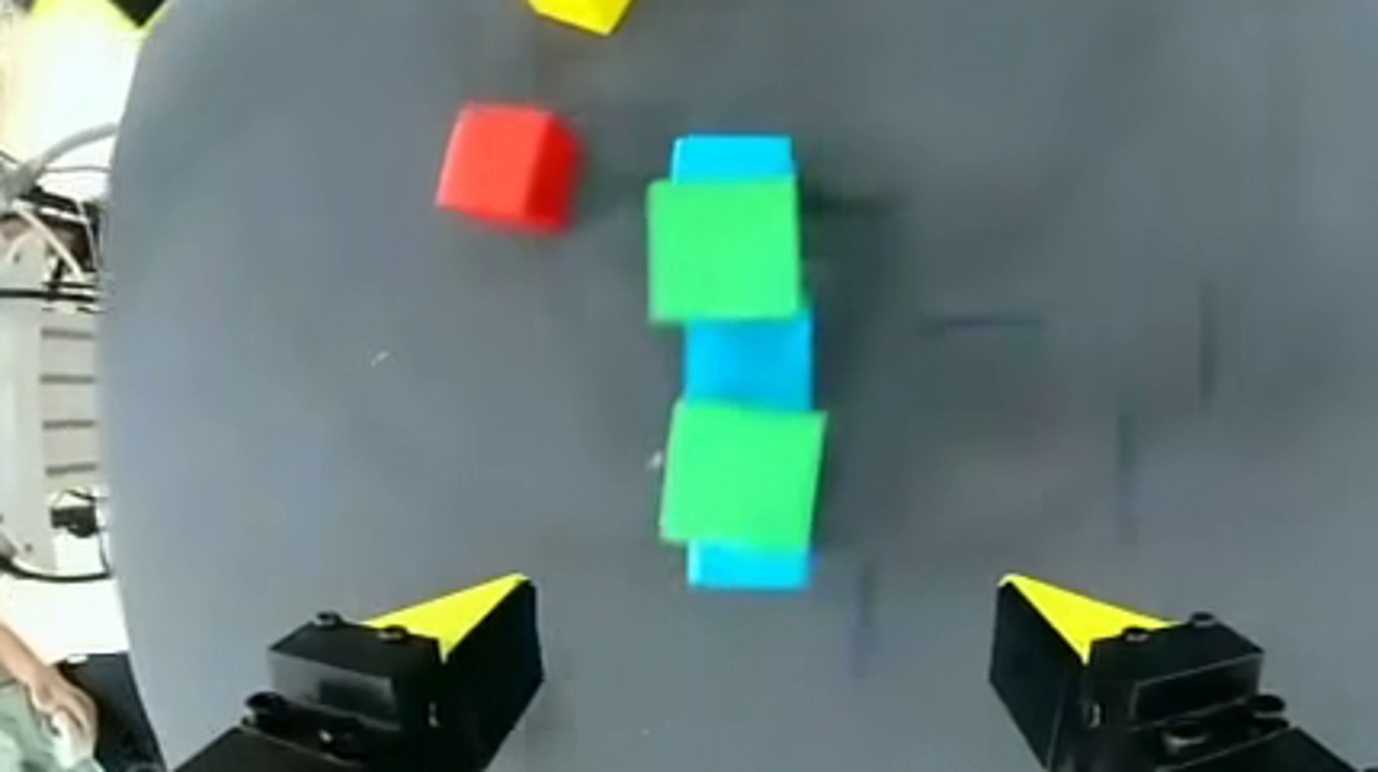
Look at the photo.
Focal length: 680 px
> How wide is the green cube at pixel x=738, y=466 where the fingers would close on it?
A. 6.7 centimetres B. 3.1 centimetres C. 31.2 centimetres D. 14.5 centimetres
B. 3.1 centimetres
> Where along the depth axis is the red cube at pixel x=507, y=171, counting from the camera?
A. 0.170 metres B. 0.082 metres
A. 0.170 metres
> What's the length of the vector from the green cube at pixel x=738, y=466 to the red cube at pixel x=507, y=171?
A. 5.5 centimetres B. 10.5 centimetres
B. 10.5 centimetres
